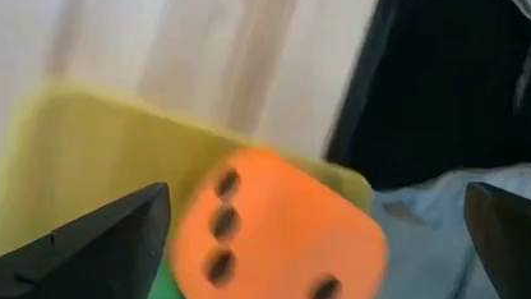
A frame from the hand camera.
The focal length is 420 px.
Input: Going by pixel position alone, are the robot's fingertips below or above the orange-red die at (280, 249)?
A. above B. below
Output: A.
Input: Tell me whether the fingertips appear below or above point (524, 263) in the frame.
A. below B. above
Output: B.
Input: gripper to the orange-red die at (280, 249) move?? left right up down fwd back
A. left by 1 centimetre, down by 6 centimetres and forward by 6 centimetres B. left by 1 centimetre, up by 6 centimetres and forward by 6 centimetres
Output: A.
